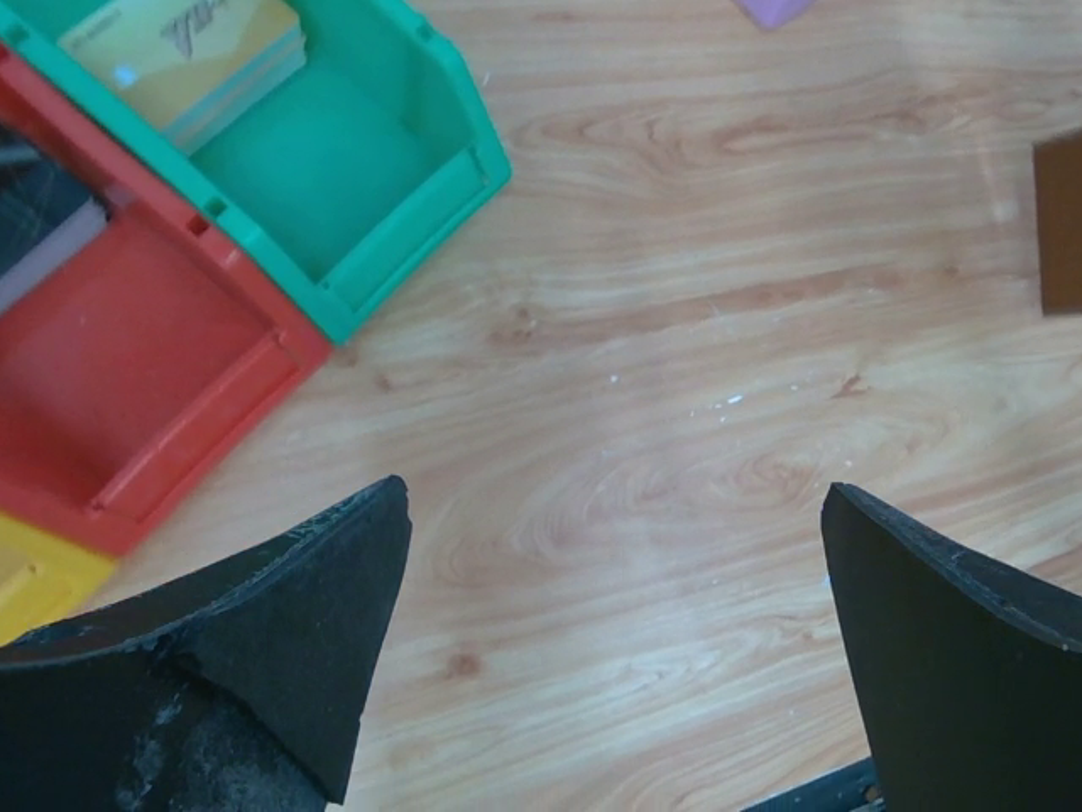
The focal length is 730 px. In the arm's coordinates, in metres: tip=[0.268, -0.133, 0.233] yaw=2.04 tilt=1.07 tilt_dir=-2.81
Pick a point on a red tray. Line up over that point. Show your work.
Red tray: pixel (78, 415)
Going straight down, the gripper lands at: (497, 518)
Gap right in the picture ≈ -0.185 m
Gap up in the picture ≈ 0.040 m
Picture right, in the arm's axes = (cos(yaw), sin(yaw)) = (cos(2.04), sin(2.04)) = (-0.452, 0.892)
Picture up, in the arm's axes = (-sin(yaw), cos(yaw)) = (-0.892, -0.452)
Move = gap right × picture right + gap up × picture up = -0.185 × (-0.452, 0.892) + 0.040 × (-0.892, -0.452) = (0.048, -0.183) m
Target = tip + move = (0.268, -0.133) + (0.048, -0.183) = (0.316, -0.316) m
Length of the move = √(0.048² + (-0.183)²) = 0.189 m
Lined up already (within 0.02 m)? 0.189 ≥ 0.02, so no
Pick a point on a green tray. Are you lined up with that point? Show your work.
Green tray: pixel (342, 178)
Going straight down, the gripper lands at: (497, 518)
Gap right in the picture ≈ -0.085 m
Gap up in the picture ≈ 0.165 m
Picture right, in the arm's axes = (cos(yaw), sin(yaw)) = (cos(2.04), sin(2.04)) = (-0.452, 0.892)
Picture up, in the arm's axes = (-sin(yaw), cos(yaw)) = (-0.892, -0.452)
Move = gap right × picture right + gap up × picture up = -0.085 × (-0.452, 0.892) + 0.165 × (-0.892, -0.452) = (-0.109, -0.150) m
Target = tip + move = (0.268, -0.133) + (-0.109, -0.150) = (0.159, -0.283) m
Length of the move = √((-0.109)² + (-0.150)²) = 0.185 m
Lined up (within 0.02 m)? 0.185 ≥ 0.02, so no
